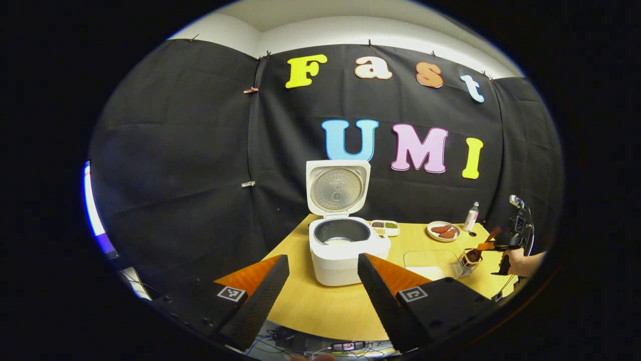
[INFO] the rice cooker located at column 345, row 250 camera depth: 38 cm
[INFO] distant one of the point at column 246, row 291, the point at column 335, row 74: The point at column 335, row 74
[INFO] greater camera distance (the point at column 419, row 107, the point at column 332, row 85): The point at column 332, row 85
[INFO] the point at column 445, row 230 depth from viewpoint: 64 cm
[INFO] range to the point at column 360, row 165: 55 cm
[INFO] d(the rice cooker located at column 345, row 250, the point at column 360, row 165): 33 cm
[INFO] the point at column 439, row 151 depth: 71 cm
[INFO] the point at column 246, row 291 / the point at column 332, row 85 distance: 106 cm
